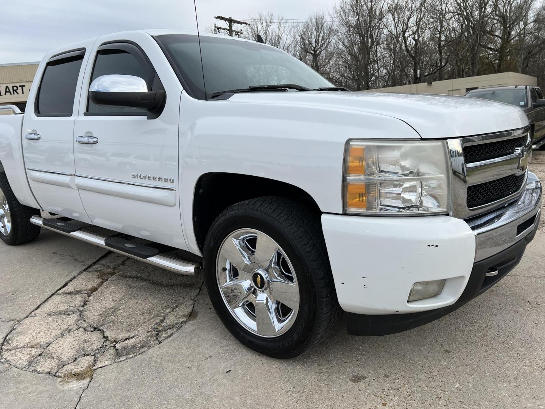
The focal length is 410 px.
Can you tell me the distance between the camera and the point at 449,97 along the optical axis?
2.34m

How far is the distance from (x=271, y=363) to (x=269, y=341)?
0.41 feet

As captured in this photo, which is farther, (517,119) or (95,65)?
(95,65)

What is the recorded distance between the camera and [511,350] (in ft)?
7.24

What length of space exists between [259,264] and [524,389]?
1376 millimetres

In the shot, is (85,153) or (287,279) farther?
(85,153)

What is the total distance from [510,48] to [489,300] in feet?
121

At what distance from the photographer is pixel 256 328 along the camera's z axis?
228 cm

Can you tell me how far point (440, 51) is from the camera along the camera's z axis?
3459 centimetres

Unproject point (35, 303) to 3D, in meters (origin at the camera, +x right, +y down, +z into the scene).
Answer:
(-1.78, 0.74, 3.08)

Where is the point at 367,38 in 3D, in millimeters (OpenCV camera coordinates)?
(8517, -14909, 36938)

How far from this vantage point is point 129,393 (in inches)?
80.4

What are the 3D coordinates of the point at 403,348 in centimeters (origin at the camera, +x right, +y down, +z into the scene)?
(73, 81, 230)

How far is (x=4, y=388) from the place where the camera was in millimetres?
2121

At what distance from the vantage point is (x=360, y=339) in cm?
243

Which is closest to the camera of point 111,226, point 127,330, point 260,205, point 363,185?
point 363,185

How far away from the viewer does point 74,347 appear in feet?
8.04

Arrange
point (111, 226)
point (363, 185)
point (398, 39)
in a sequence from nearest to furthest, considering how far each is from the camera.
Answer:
point (363, 185), point (111, 226), point (398, 39)

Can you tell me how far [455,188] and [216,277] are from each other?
1.37 meters

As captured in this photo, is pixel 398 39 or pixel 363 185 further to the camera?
pixel 398 39

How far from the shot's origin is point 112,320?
108 inches

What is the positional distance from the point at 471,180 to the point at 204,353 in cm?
167

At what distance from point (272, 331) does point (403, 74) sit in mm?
38995
